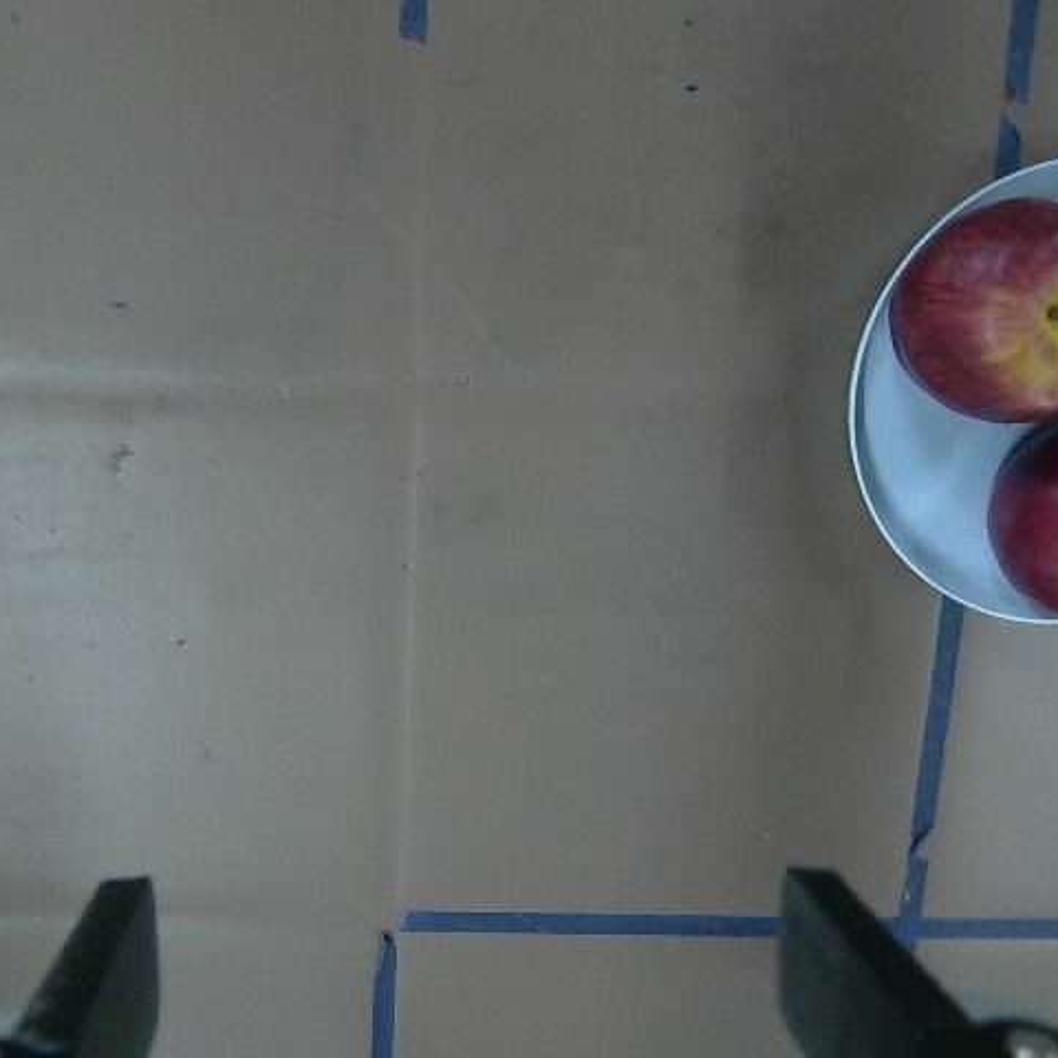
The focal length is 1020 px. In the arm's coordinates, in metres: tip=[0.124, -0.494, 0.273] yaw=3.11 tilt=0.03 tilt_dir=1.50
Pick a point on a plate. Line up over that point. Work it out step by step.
Plate: at (926, 461)
Where the gripper would land: (417, 584)
Offset right in the picture ~ 0.211 m
Offset up in the picture ~ 0.049 m
Picture right, in the arm's axes = (cos(yaw), sin(yaw)) = (cos(3.11), sin(3.11)) = (-1.000, 0.032)
Picture up, in the arm's axes = (-sin(yaw), cos(yaw)) = (-0.032, -1.000)
Move = offset right * picture right + offset up * picture up = 0.211 * (-1.000, 0.032) + 0.049 * (-0.032, -1.000) = (-0.213, -0.042) m
New position = tip + move = (0.124, -0.494) + (-0.213, -0.042) = (-0.089, -0.536) m
Length of the move = sqrt((-0.213)**2 + (-0.042)**2) = 0.217 m
Lined up to begin with (within 0.02 m)? 0.217 >= 0.02, so no
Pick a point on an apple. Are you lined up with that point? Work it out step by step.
Apple: at (990, 298)
Where the gripper would land: (417, 584)
Offset right in the picture ~ 0.194 m
Offset up in the picture ~ 0.108 m
Picture right, in the arm's axes = (cos(yaw), sin(yaw)) = (cos(3.11), sin(3.11)) = (-1.000, 0.032)
Picture up, in the arm's axes = (-sin(yaw), cos(yaw)) = (-0.032, -1.000)
Move = offset right * picture right + offset up * picture up = 0.194 * (-1.000, 0.032) + 0.108 * (-0.032, -1.000) = (-0.197, -0.102) m
New position = tip + move = (0.124, -0.494) + (-0.197, -0.102) = (-0.073, -0.596) m
Length of the move = sqrt((-0.197)**2 + (-0.102)**2) = 0.222 m
Lined up (within 0.02 m)? 0.222 >= 0.02, so no
